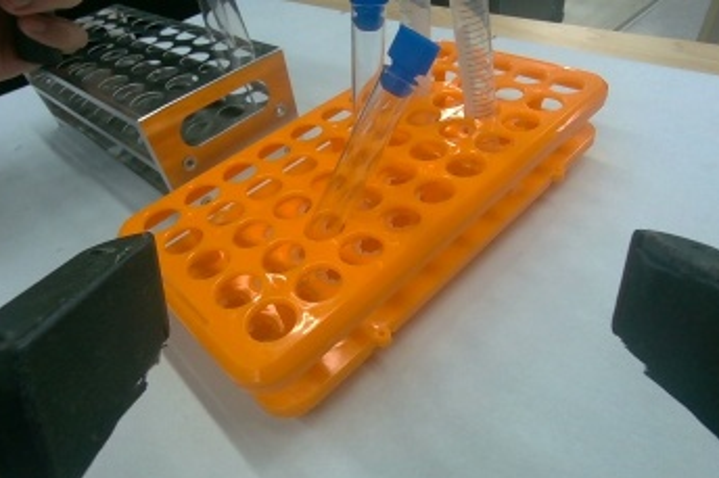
Taking the orange rack near x=291, y=303 as reference, the blue cap near x=414, y=51 appears on the right side in the photo.
In image terms, the vertical direction the blue cap near x=414, y=51 must move to reach the orange rack near x=291, y=303 is down.
